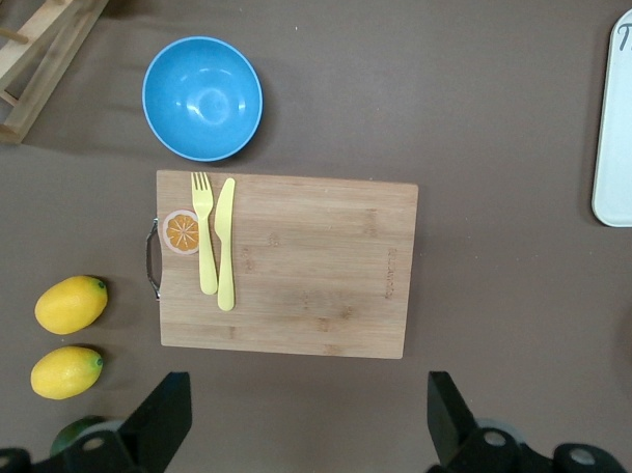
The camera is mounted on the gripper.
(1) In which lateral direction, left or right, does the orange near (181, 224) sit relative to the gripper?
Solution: Left, judging by the image.
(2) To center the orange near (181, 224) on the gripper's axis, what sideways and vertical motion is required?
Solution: Move the gripper 185 millimetres left and 37 millimetres up.
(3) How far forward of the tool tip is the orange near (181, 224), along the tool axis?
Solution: 348 millimetres forward.
